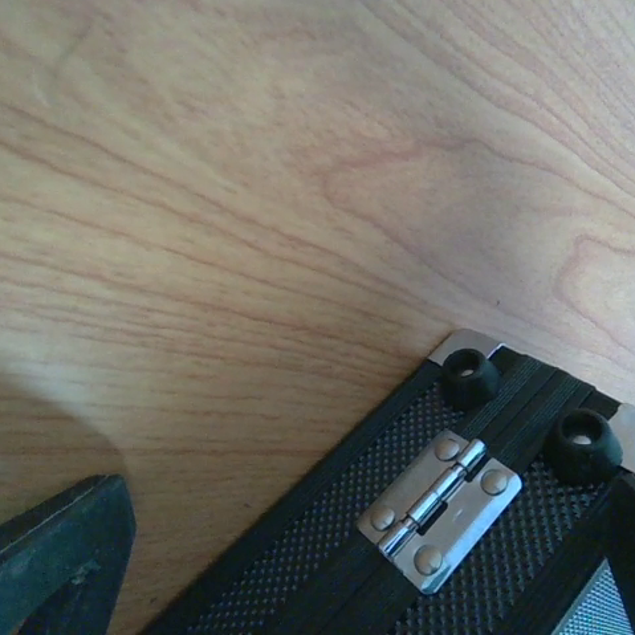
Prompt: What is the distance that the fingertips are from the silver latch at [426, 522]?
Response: Close to 0.017 m.

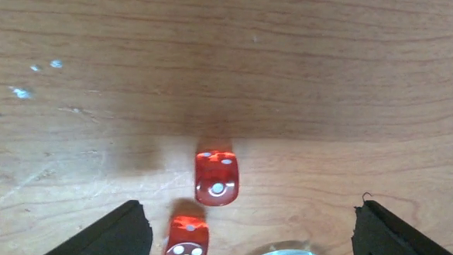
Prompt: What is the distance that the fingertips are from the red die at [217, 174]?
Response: Close to 0.020 m.

